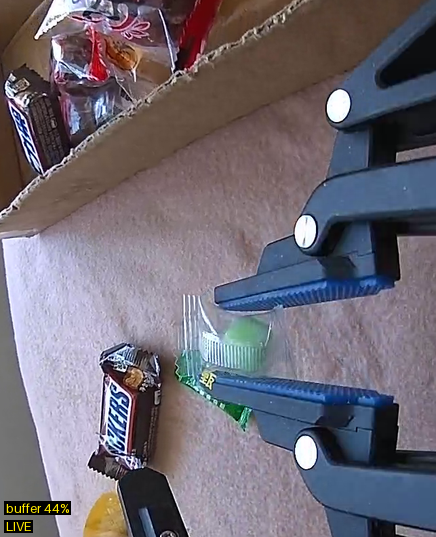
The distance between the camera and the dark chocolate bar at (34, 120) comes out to 174 millimeters.
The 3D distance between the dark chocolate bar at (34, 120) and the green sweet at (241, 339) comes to 140 millimeters.
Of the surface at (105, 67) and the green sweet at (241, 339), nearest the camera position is the green sweet at (241, 339).
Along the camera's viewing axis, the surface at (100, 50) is 152 millimeters out.
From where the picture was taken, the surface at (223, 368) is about 113 millimeters away.
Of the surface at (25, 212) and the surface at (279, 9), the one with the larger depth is the surface at (25, 212).
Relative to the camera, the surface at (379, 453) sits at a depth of 69 millimeters.
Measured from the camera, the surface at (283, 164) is 165 millimeters away.
